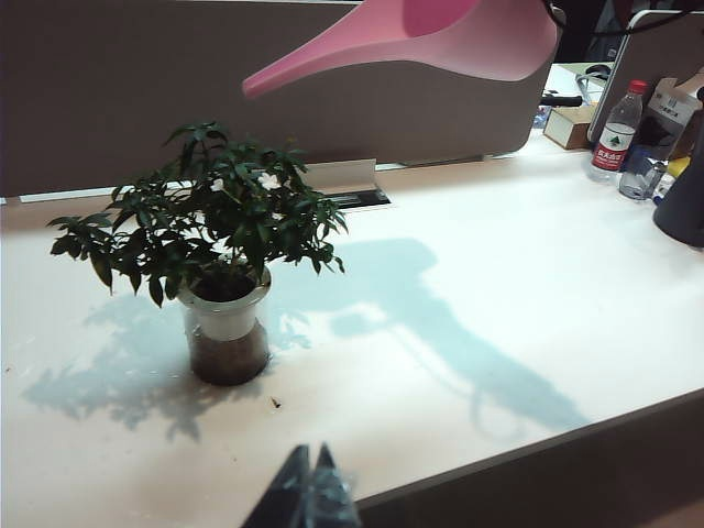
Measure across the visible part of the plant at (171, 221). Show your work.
Real size ~ 24.1 cm
Endpoints: (52, 252), (310, 187)
Apparent size = sqrt((310 - 52)**2 + (252 - 187)**2) = 266 px
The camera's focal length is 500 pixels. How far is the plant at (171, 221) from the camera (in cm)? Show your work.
Distance = focal length * real size / apparent size = 500 * 24.1 / 266 = 45.3 cm
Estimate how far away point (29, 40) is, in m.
0.756
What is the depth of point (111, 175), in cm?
93.9
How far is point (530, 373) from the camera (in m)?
0.708
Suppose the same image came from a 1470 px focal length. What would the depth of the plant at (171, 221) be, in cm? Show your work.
Distance = focal length * real size / apparent size = 1470 * 24.1 / 266 = 133.2 cm
